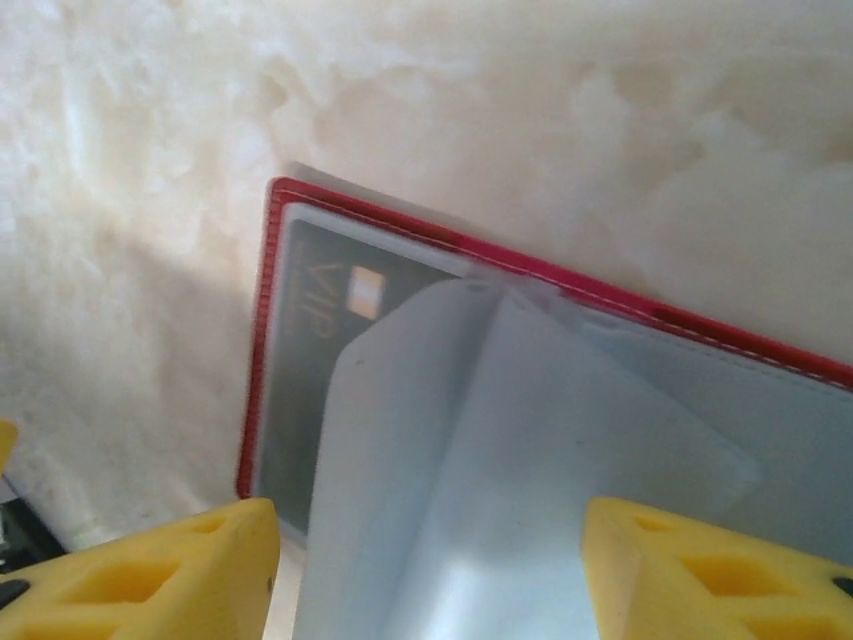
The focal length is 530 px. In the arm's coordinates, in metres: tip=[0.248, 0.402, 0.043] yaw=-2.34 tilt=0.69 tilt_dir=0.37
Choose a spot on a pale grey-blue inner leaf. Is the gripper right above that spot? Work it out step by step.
Pale grey-blue inner leaf: at (507, 440)
Going straight down, the gripper lands at: (489, 479)
Gap right in the picture ≈ 0.004 m
Gap up in the picture ≈ 0.009 m
Picture right, in the arm's axes = (cos(yaw), sin(yaw)) = (cos(-2.34), sin(-2.34)) = (-0.696, -0.718)
Picture up, in the arm's axes = (-sin(yaw), cos(yaw)) = (0.718, -0.696)
Move = gap right * picture right + gap up * picture up = 0.004 * (-0.696, -0.718) + 0.009 * (0.718, -0.696) = (0.004, -0.009) m
New position = tip + move = (0.248, 0.402) + (0.004, -0.009) = (0.252, 0.393) m
Length of the move = sqrt(0.004^2 + (-0.009)^2) = 0.010 m
Lined up (within 0.02 m)? 0.010 < 0.02, so yes
